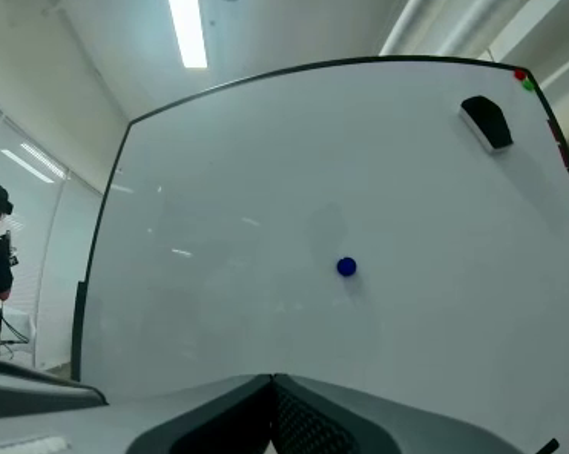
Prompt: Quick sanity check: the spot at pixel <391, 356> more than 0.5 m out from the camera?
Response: No

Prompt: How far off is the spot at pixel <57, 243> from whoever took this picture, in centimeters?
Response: 210.5 cm

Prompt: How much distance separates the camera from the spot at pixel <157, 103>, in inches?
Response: 107.2 in

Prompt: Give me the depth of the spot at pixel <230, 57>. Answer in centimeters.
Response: 211.9 cm

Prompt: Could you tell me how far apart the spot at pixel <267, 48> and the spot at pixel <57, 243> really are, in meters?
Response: 3.176 m

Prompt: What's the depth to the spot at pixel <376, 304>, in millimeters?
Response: 332 mm

